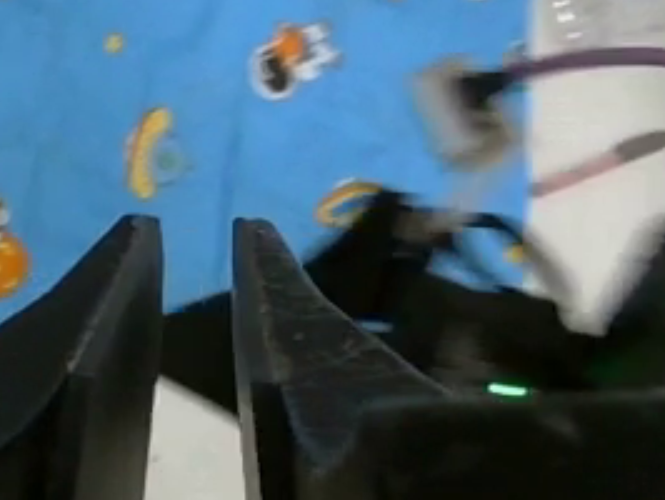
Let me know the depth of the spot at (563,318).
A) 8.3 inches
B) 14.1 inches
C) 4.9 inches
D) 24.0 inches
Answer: B
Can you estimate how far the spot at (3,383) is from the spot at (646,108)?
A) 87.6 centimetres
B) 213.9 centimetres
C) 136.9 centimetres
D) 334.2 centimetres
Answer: A
